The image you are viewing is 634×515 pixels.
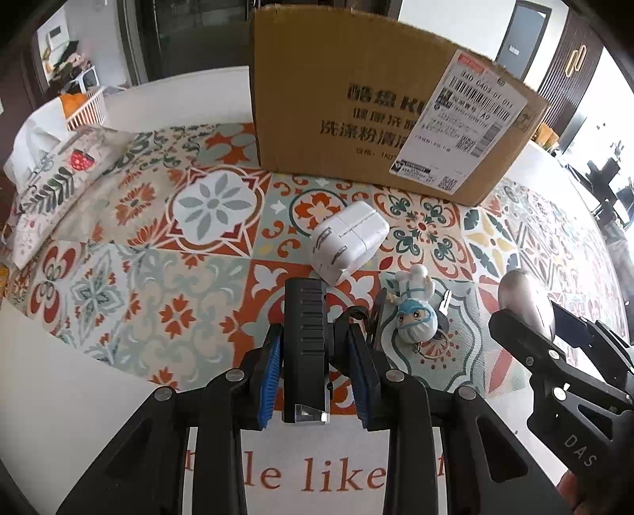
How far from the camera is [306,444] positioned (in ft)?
0.391

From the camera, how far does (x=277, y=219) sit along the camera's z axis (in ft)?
0.624

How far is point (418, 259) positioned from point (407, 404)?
0.467 ft

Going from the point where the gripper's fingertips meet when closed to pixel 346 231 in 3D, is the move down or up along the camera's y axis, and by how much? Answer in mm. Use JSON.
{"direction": "up", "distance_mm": 56}

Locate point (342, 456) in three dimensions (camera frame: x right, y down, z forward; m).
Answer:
(0.017, 0.114, 0.116)

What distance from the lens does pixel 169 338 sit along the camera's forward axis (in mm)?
140

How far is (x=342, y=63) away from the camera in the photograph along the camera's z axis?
11.3 centimetres

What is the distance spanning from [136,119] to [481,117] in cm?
48.4

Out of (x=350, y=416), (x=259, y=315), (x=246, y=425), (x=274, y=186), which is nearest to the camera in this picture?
(x=246, y=425)

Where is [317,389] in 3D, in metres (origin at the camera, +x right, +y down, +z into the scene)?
(0.001, 0.051, 0.096)

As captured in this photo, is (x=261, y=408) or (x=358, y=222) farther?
(x=358, y=222)

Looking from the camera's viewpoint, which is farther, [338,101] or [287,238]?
[287,238]

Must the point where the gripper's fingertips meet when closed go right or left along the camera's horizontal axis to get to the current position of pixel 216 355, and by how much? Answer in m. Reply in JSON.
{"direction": "left", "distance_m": 0.061}

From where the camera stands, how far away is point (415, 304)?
0.460 ft

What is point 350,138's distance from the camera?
170mm

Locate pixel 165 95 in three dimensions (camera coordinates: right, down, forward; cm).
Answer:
(-29.3, -34.1, 31.8)

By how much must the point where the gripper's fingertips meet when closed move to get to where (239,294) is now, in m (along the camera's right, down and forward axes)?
(-0.051, -0.018, 0.029)

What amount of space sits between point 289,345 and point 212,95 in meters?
0.415

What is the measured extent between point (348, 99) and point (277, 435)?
22.3 centimetres

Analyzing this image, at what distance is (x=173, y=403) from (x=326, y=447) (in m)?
0.101

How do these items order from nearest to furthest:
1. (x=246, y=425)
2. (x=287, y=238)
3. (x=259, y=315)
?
(x=246, y=425)
(x=259, y=315)
(x=287, y=238)

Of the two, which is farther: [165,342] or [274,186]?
[274,186]

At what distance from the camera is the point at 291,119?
15.9cm

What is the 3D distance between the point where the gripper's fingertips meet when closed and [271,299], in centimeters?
4.3

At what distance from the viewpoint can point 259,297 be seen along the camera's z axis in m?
0.160

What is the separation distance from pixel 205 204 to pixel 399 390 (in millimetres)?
199

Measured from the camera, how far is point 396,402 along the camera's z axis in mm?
67
